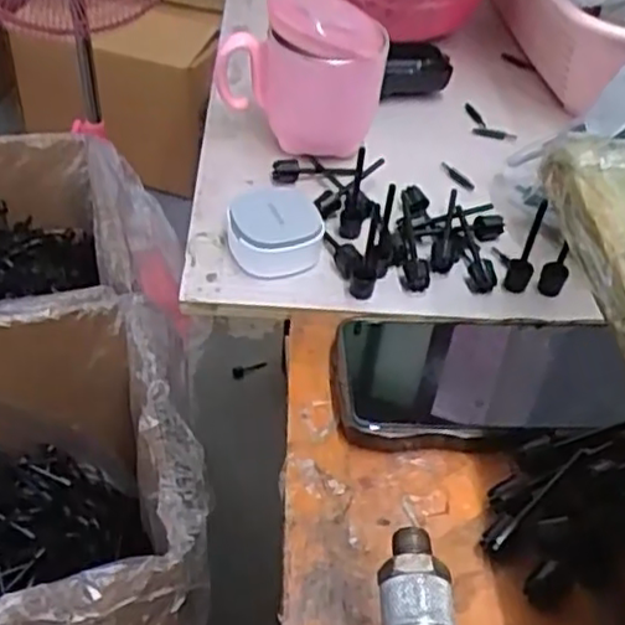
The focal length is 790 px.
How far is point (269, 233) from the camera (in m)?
0.469
